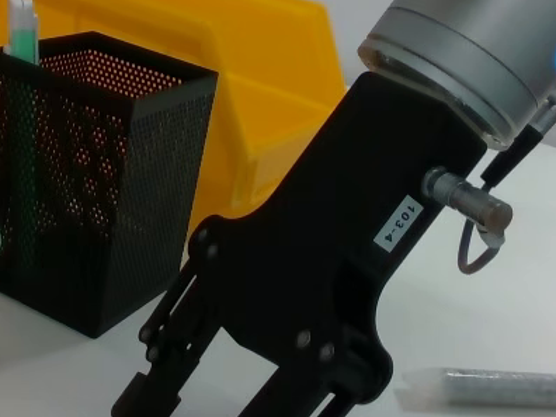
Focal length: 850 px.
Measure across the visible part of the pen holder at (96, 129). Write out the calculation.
Physical size: about 13.4 cm
Opposite edges: (55, 319), (110, 38)
Apparent size = sqrt((110 - 55)^2 + (319 - 38)^2) = 286 px
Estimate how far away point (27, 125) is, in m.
0.352
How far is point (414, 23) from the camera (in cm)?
24.1
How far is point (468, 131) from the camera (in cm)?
23.7
